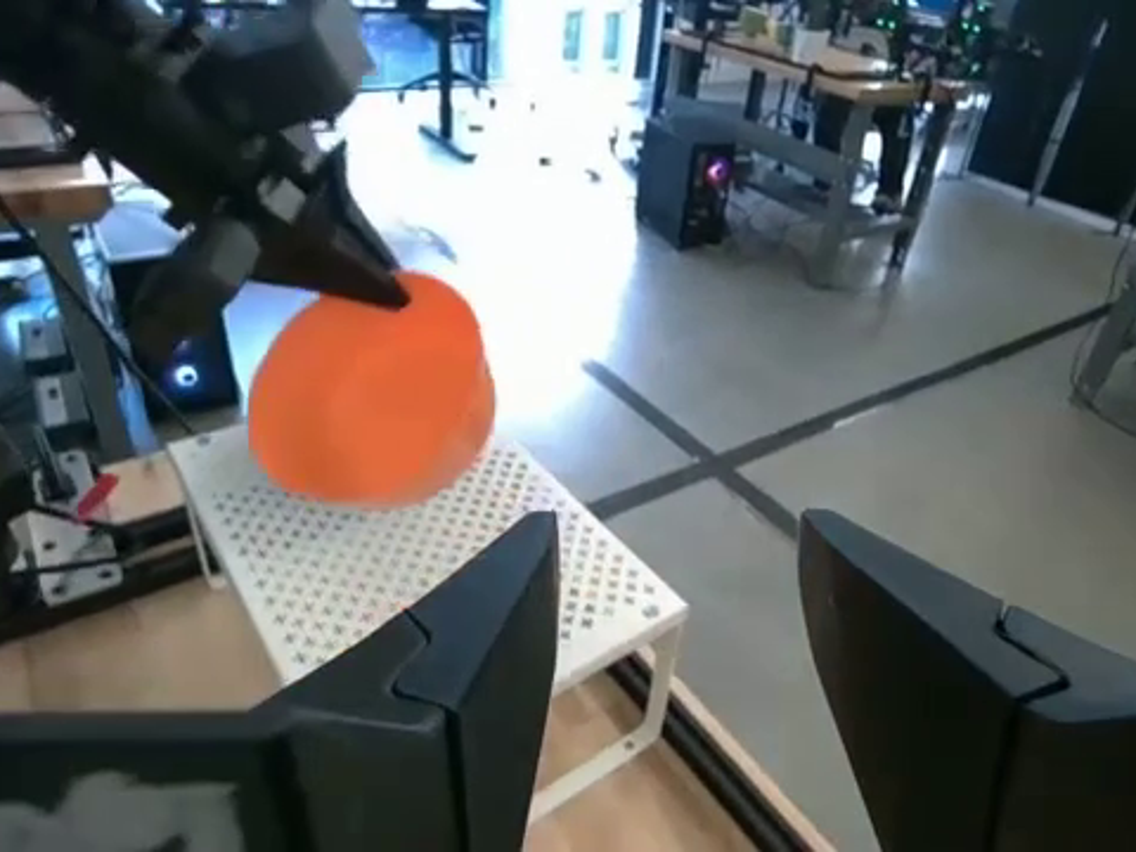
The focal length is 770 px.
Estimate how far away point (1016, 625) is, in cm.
7.3
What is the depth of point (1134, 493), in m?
2.351
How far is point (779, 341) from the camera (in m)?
2.966
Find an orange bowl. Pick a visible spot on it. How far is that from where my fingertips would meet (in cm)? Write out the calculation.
Where the fingertips would meet: at (698, 551), depth ≈ 10.9 cm
Orange bowl: at (372, 391), depth ≈ 38.8 cm
Forward = object depth - fingertip depth = 38.8 - 10.9 = 27.9 cm
Right of the fingertips ≈ -13.7 cm
Down from the fingertips ≈ -3.3 cm
Total distance = √(forward² + right² + down²) = √(27.9² + (-13.7)² + (-3.3)²) = 31.3 cm
